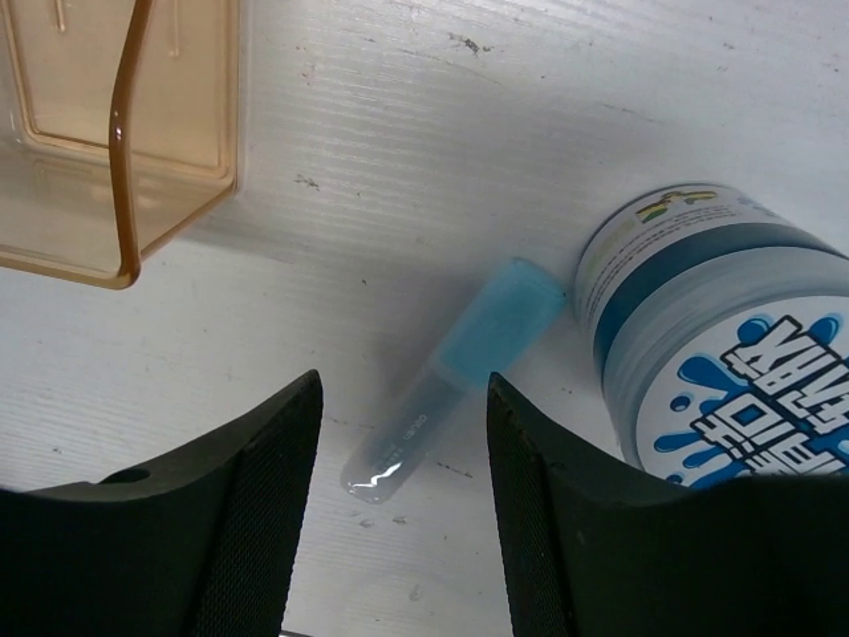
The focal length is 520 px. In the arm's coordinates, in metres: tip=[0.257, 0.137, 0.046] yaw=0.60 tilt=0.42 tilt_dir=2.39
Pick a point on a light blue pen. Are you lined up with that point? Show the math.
Light blue pen: pixel (458, 378)
Where the gripper would land: (417, 325)
Offset right in the picture ≈ 0.015 m
Offset up in the picture ≈ -0.012 m
Picture right, in the arm's axes = (cos(yaw), sin(yaw)) = (cos(0.60), sin(0.60)) = (0.825, 0.565)
Picture up, in the arm's axes = (-sin(yaw), cos(yaw)) = (-0.565, 0.825)
Move = offset right × picture right + offset up × picture up = 0.015 × (0.825, 0.565) + (-0.012) × (-0.565, 0.825) = (0.019, -0.001) m
Target = tip + move = (0.257, 0.137) + (0.019, -0.001) = (0.276, 0.136) m
Length of the move = √(0.019² + (-0.001)²) = 0.019 m
Lined up (within 0.02 m)? 0.019 < 0.02, so yes
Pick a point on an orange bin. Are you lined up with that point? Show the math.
Orange bin: pixel (126, 173)
Where the gripper would land: (417, 325)
Offset right in the picture ≈ -0.049 m
Offset up in the picture ≈ 0.064 m
Picture right, in the arm's axes = (cos(yaw), sin(yaw)) = (cos(0.60), sin(0.60)) = (0.825, 0.565)
Picture up, in the arm's axes = (-sin(yaw), cos(yaw)) = (-0.565, 0.825)
Move = offset right × picture right + offset up × picture up = -0.049 × (0.825, 0.565) + 0.064 × (-0.565, 0.825) = (-0.077, 0.025) m
Target = tip + move = (0.257, 0.137) + (-0.077, 0.025) = (0.180, 0.162) m
Length of the move = √((-0.077)² + 0.025²) = 0.081 m
Lined up (within 0.02 m)? 0.081 ≥ 0.02, so no
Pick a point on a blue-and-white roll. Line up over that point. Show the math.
Blue-and-white roll: pixel (723, 332)
Where the gripper would land: (417, 325)
Offset right in the picture ≈ 0.066 m
Offset up in the picture ≈ 0.037 m
Picture right, in the arm's axes = (cos(yaw), sin(yaw)) = (cos(0.60), sin(0.60)) = (0.825, 0.565)
Picture up, in the arm's axes = (-sin(yaw), cos(yaw)) = (-0.565, 0.825)
Move = offset right × picture right + offset up × picture up = 0.066 × (0.825, 0.565) + 0.037 × (-0.565, 0.825) = (0.034, 0.068) m
Target = tip + move = (0.257, 0.137) + (0.034, 0.068) = (0.291, 0.205) m
Length of the move = √(0.034² + 0.068²) = 0.076 m
Lined up already (within 0.02 m)? 0.076 ≥ 0.02, so no
